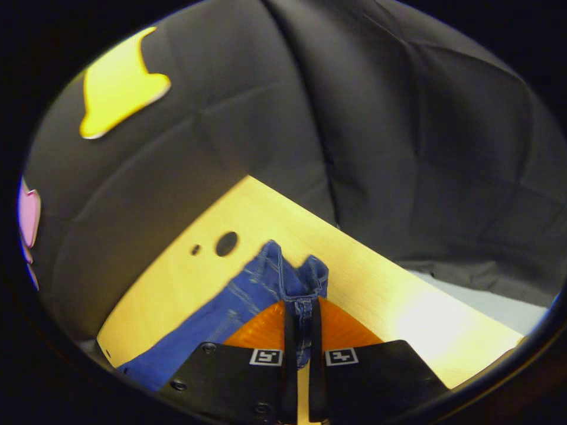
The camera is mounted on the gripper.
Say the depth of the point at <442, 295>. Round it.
17 centimeters from the camera.
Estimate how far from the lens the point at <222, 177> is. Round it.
Approximately 45 centimeters.
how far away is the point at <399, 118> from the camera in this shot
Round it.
The camera is 30 centimeters from the point at <399, 118>.
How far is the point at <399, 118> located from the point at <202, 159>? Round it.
Approximately 44 centimeters.
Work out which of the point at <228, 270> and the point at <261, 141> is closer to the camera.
The point at <228, 270> is nearer.
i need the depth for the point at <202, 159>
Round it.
Maybe 38 centimeters.
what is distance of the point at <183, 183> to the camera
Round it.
Close to 38 centimeters.
